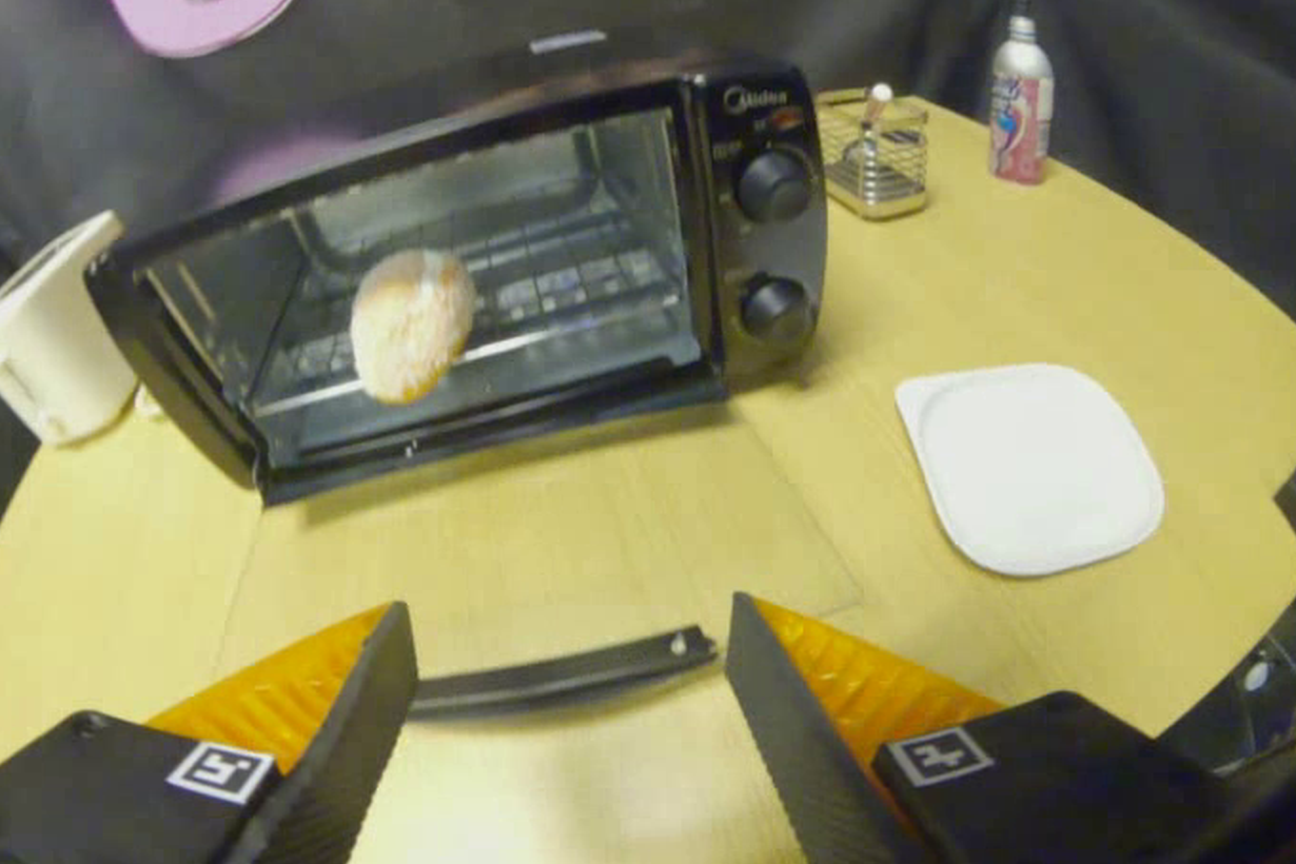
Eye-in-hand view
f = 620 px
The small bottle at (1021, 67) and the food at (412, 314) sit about 61.1cm from each other.
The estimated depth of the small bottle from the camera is 41.5cm.
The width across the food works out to 5.5cm.
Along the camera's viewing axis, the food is 26.7cm out.
